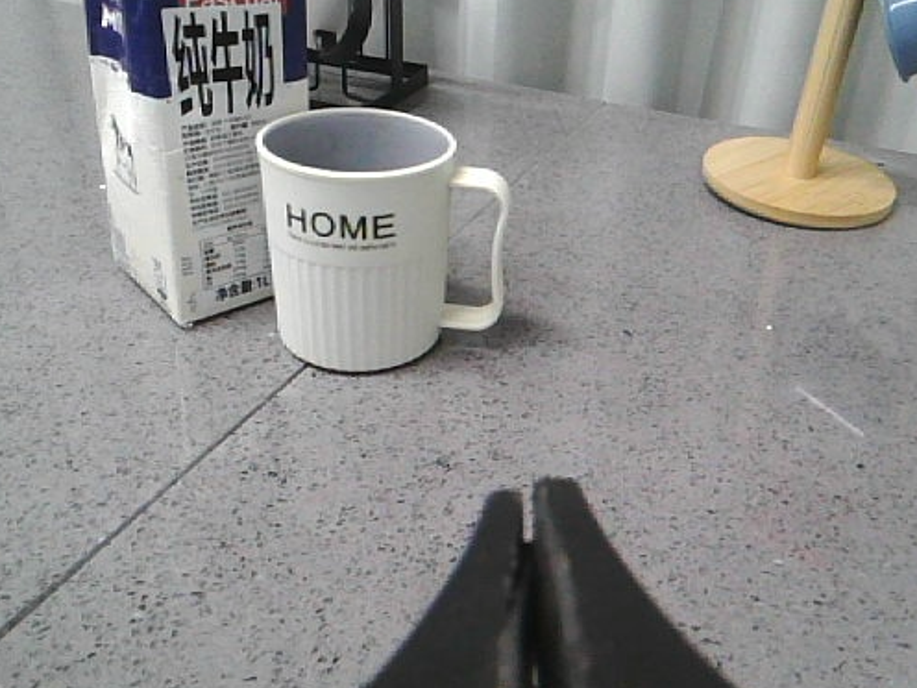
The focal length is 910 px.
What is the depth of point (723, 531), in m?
0.333
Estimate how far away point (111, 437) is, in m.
0.355
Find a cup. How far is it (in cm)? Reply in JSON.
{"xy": [357, 182], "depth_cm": 35.1}
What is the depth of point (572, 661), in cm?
7.5
